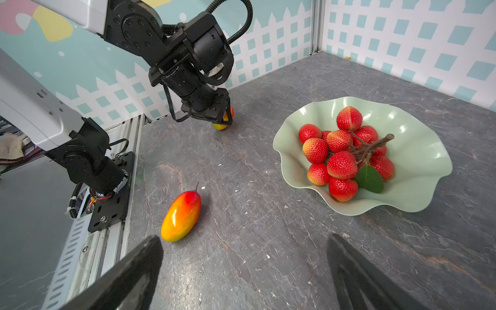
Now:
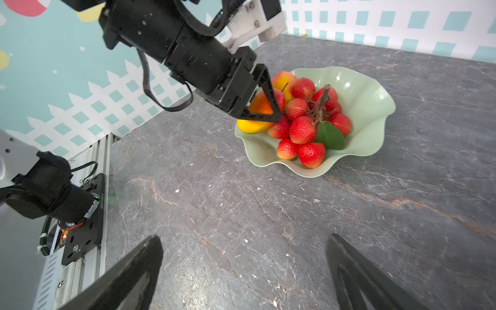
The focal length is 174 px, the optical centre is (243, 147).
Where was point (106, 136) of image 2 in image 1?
[139, 116]
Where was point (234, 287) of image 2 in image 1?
[252, 300]
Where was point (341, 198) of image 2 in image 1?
[373, 239]
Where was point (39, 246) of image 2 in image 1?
[69, 207]
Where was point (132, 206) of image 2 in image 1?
[157, 192]
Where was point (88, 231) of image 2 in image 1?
[115, 205]
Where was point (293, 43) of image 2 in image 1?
[336, 65]
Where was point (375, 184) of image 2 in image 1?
[411, 234]
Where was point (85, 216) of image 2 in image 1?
[114, 190]
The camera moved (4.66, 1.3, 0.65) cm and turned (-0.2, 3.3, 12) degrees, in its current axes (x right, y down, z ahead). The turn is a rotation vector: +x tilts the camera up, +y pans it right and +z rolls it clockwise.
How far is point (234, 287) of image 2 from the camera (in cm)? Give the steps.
Match in image 1: (252, 300)
Lens distortion: small, but non-square pixels can throw off triangulation
Depth by eye: about 21.5 cm
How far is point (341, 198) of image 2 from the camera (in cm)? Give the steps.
Match in image 1: (373, 239)
Lens distortion: small, but non-square pixels can throw off triangulation
Depth by eye: about 23.8 cm
